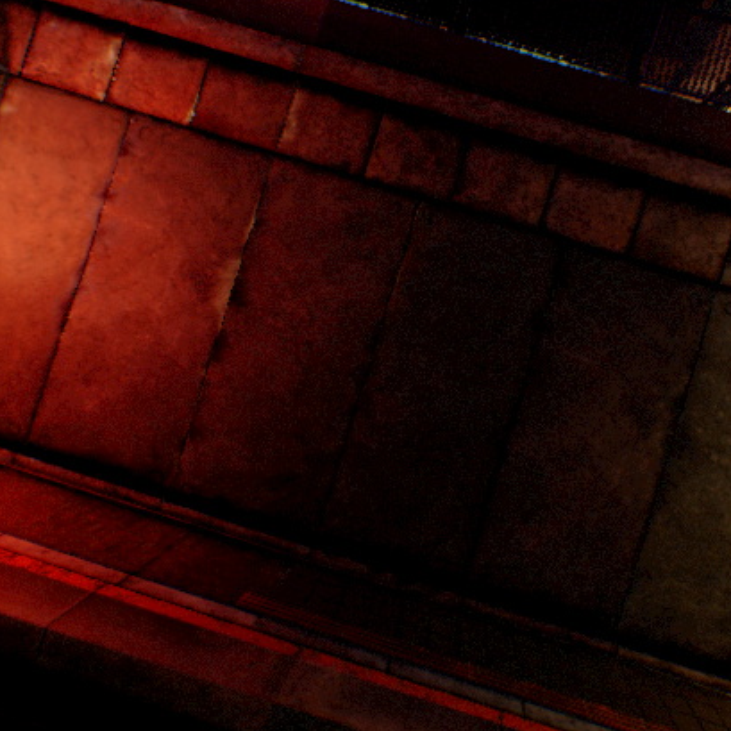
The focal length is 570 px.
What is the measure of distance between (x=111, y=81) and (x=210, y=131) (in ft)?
4.94

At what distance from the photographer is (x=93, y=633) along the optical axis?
5.53 m

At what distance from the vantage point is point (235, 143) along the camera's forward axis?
7.67 m

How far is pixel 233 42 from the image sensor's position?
7.36 meters

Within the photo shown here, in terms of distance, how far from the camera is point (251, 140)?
299 inches

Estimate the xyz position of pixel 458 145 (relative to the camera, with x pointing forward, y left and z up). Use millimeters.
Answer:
(7139, -1231, 2905)

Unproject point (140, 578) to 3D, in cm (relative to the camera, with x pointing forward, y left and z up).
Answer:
(647, 220, -209)

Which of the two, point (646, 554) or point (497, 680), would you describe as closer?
point (497, 680)

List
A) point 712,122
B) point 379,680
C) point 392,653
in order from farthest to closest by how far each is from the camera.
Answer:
point 712,122 → point 392,653 → point 379,680

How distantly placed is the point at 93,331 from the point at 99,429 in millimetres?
1296

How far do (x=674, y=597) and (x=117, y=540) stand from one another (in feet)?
22.1

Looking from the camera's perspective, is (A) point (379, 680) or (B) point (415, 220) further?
(B) point (415, 220)

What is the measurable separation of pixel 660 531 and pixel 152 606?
5.85m

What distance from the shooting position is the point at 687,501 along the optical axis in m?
7.05

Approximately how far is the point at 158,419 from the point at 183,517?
130 centimetres

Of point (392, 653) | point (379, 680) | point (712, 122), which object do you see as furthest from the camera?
point (712, 122)

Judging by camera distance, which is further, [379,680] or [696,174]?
[696,174]

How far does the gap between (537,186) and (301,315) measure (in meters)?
3.53

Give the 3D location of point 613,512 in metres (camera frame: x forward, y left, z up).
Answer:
(7.22, -3.22, -1.86)

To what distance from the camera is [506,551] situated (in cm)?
748

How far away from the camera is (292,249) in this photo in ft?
25.1

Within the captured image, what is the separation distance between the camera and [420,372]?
295 inches

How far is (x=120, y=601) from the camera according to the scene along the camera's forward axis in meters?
6.05
